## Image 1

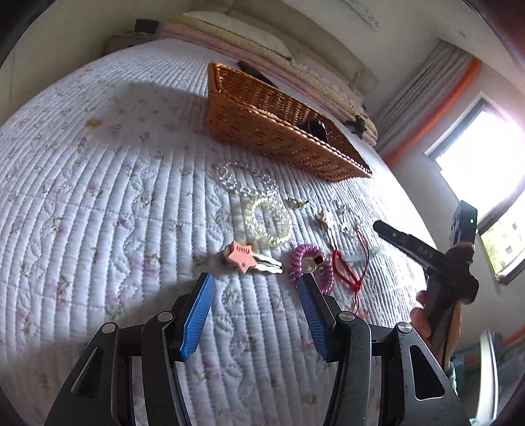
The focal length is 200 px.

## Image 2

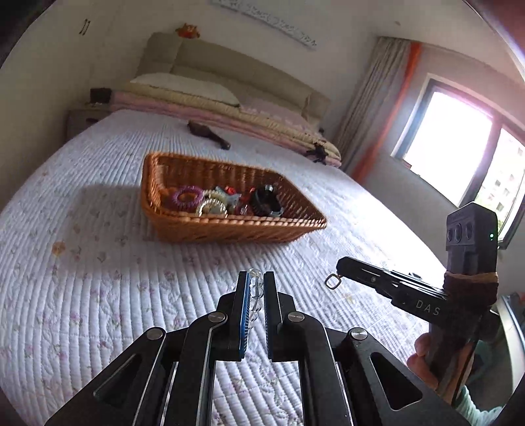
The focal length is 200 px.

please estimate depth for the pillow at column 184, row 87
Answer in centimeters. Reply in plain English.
The pillow at column 184, row 87 lies at roughly 93.5 centimetres from the camera.
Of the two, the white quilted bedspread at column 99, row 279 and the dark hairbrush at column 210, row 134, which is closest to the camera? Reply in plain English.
Weighing the white quilted bedspread at column 99, row 279 against the dark hairbrush at column 210, row 134 for camera distance, the nearer is the white quilted bedspread.
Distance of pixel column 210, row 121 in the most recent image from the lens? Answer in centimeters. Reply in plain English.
The depth of pixel column 210, row 121 in the most recent image is 104.1 centimetres.
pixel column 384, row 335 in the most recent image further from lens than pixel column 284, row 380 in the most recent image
Yes.
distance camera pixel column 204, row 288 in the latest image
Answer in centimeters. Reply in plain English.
The camera's distance to pixel column 204, row 288 in the latest image comes out to 21.3 centimetres.
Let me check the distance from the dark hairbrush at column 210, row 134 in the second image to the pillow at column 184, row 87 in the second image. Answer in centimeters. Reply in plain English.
The Euclidean distance from the dark hairbrush at column 210, row 134 in the second image to the pillow at column 184, row 87 in the second image measures 52.7 centimetres.
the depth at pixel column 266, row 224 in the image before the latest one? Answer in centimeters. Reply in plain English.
Relative to the camera, pixel column 266, row 224 in the image before the latest one sits at a depth of 18.6 centimetres.
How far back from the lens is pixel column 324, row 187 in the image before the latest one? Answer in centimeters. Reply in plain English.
Pixel column 324, row 187 in the image before the latest one lies at roughly 30.5 centimetres from the camera.
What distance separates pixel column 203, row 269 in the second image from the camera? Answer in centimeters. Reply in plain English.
From where the picture was taken, pixel column 203, row 269 in the second image is about 23.5 centimetres away.
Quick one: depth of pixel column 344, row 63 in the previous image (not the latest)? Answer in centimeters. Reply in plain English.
The z-distance from the camera to pixel column 344, row 63 in the previous image (not the latest) is 131.7 centimetres.
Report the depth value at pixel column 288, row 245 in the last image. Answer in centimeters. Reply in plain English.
The camera sees pixel column 288, row 245 in the last image at a depth of 34.9 centimetres.
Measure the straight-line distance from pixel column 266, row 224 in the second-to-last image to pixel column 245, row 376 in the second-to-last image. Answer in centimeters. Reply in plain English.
Taking depth into account, pixel column 266, row 224 in the second-to-last image and pixel column 245, row 376 in the second-to-last image are 12.9 centimetres apart.
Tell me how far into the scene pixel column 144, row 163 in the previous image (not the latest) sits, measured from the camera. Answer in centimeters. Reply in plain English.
Pixel column 144, row 163 in the previous image (not the latest) sits 15.0 centimetres from the camera.
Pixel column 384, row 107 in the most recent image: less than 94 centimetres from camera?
No.
